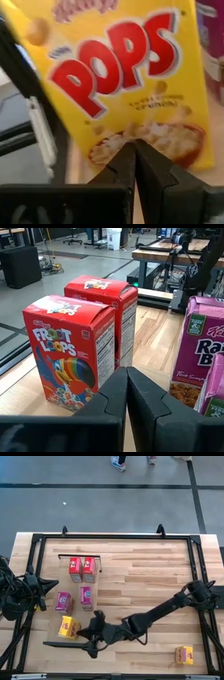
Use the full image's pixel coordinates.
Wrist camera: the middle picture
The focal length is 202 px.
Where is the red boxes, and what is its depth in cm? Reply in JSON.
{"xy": [72, 355], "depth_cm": 17.8}
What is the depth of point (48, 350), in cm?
18.9
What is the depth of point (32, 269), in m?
3.435
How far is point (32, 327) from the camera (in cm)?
18.2
